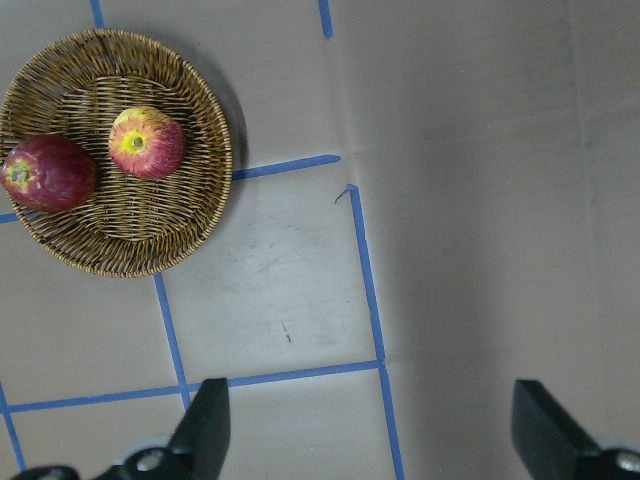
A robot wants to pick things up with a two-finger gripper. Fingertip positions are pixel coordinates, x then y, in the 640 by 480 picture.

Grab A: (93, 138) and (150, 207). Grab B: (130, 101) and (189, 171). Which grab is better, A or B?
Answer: B

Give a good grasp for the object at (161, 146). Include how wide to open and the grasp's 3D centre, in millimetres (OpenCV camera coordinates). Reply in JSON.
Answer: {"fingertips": [[153, 188], [154, 98]], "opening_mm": 90, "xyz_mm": [-177, -97, 471]}

